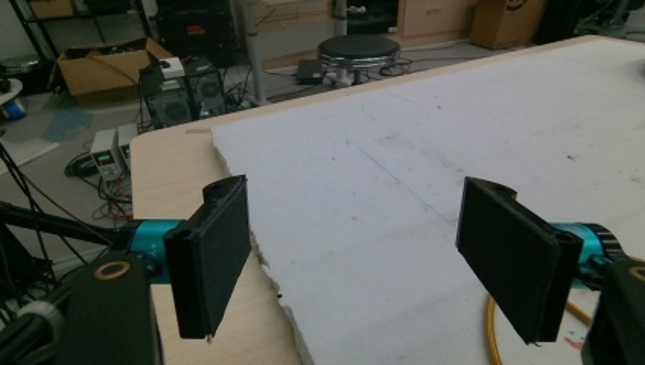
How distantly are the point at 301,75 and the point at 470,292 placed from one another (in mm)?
2296

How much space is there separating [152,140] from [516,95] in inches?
19.35

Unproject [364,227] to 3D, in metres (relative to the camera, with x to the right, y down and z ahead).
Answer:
(0.032, 0.035, 0.258)

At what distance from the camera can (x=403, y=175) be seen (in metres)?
0.311

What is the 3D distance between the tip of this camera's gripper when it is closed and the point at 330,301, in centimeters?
11.4

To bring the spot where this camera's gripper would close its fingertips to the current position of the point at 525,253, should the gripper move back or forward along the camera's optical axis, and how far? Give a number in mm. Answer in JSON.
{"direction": "back", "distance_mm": 37}

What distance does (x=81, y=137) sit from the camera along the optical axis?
1857 mm

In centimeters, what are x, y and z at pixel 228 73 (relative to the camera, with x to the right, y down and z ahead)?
(-73.9, -85.8, 259.5)

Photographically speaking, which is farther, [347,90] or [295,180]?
[347,90]

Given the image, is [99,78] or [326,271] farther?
[99,78]

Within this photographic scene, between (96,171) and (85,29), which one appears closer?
(96,171)

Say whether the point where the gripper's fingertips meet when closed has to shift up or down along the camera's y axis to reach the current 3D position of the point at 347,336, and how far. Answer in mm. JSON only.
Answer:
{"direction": "down", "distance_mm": 81}

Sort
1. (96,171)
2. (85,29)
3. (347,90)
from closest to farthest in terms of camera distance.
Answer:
1. (347,90)
2. (96,171)
3. (85,29)

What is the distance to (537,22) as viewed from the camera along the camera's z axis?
9.074 feet

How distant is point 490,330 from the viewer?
18.3 cm

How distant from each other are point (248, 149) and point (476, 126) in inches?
10.29

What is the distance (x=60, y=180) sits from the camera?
1524 millimetres

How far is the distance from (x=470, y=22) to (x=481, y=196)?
351.8cm

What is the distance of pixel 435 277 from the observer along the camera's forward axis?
0.217 metres

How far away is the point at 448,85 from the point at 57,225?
1127mm

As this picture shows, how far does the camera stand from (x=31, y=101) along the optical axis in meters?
2.345

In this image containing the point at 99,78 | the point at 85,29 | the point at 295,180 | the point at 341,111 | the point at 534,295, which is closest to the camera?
the point at 534,295

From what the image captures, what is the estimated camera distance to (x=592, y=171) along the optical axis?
12.01 inches

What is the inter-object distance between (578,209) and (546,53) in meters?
0.465

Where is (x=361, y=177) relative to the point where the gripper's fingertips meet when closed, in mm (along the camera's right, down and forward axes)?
(27, -13, 197)

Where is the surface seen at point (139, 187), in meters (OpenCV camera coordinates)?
(-0.192, 0.005, 0.345)

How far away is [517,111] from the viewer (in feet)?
1.340
